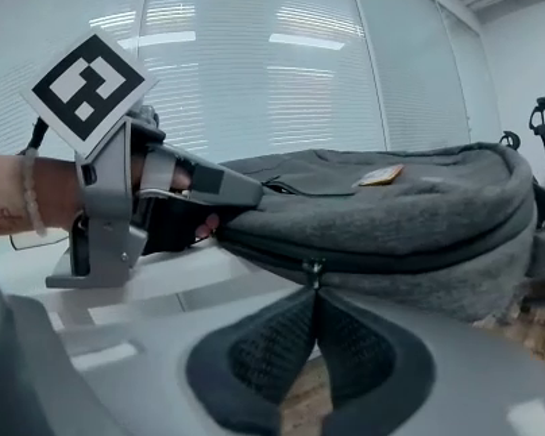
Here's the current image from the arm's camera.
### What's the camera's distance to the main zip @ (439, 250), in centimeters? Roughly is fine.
7

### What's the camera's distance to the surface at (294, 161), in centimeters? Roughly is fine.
38

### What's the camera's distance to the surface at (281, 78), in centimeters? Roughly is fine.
73

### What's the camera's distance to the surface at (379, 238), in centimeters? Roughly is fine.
8

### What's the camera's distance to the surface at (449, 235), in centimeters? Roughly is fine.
7

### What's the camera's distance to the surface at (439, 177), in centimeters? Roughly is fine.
16

